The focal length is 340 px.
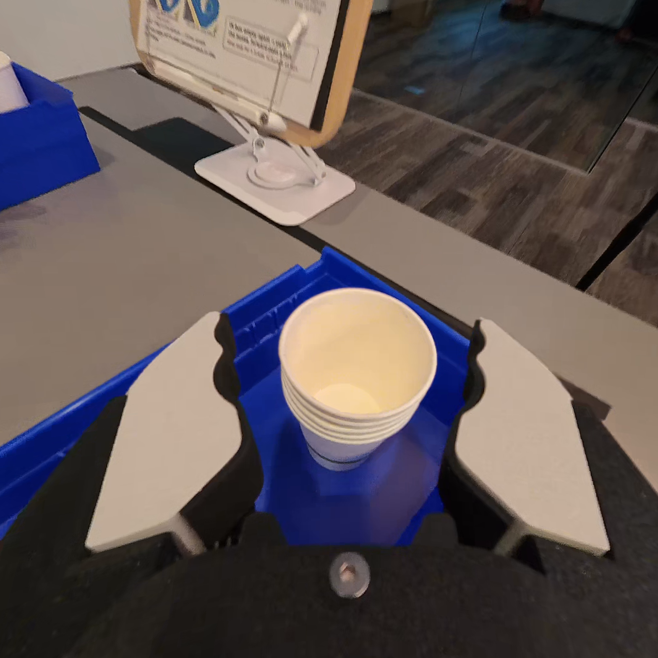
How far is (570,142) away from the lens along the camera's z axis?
7.979 feet

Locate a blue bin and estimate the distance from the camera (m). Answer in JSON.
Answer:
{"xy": [263, 329], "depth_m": 0.296}

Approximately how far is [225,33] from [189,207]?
20.9 centimetres

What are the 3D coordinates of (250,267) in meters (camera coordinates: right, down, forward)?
(-0.097, -0.077, 0.437)

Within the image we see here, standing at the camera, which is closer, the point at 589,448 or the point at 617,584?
the point at 617,584

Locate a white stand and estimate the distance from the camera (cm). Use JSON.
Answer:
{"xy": [276, 185], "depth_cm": 53.6}

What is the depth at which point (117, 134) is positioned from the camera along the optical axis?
2.046ft

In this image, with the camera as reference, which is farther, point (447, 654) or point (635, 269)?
point (635, 269)

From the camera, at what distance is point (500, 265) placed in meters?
0.46

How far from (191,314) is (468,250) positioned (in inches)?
14.77

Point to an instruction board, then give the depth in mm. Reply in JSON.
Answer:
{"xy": [250, 24], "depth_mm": 361}

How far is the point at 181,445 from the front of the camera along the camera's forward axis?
0.07m

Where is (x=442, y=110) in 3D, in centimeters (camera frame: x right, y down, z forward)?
(90.7, -171.6, 266.7)

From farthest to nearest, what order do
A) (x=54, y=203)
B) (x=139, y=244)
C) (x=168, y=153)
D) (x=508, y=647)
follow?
(x=168, y=153), (x=54, y=203), (x=139, y=244), (x=508, y=647)

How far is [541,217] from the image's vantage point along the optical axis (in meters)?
1.81

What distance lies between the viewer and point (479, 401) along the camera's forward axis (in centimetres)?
8.2

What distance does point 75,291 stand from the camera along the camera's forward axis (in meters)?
0.40

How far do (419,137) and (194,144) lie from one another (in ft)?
7.17

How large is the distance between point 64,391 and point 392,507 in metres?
0.31

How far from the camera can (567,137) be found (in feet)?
8.17
